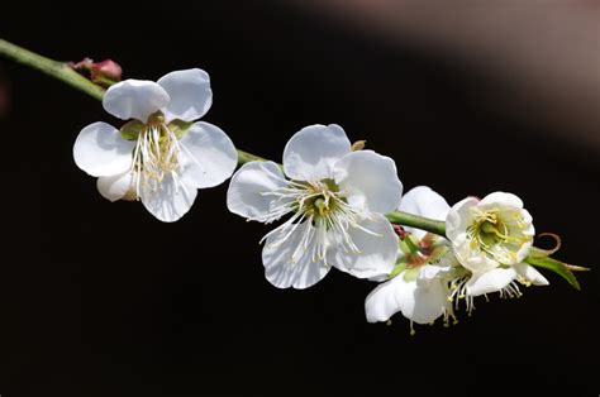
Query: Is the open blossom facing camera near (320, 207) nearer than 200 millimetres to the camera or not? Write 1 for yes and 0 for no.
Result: 1
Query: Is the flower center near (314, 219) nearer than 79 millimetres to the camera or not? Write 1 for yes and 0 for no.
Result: 0
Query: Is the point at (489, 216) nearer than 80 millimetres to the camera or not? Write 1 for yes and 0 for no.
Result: 0
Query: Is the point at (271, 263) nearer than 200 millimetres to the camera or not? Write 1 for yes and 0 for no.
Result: 1
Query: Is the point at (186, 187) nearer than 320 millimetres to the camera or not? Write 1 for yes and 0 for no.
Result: 1
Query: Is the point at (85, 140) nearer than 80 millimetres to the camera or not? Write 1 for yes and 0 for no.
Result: 0
